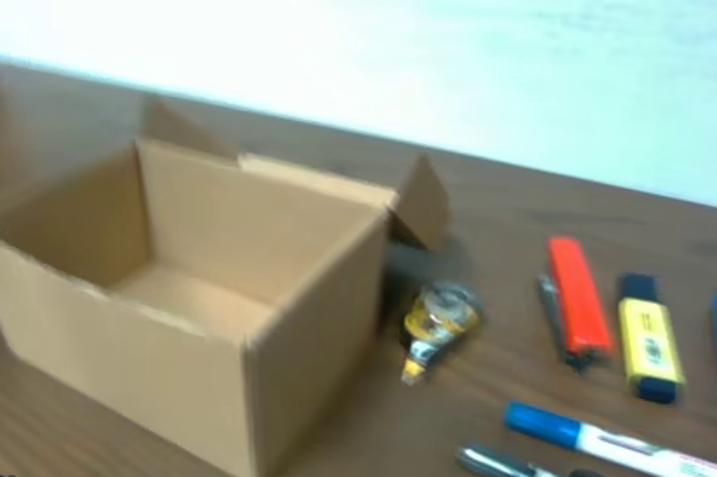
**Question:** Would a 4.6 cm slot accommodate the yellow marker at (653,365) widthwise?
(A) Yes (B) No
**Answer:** (A) Yes

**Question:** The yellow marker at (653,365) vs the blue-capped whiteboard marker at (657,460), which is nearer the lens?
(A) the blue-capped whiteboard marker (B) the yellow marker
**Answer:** (A) the blue-capped whiteboard marker

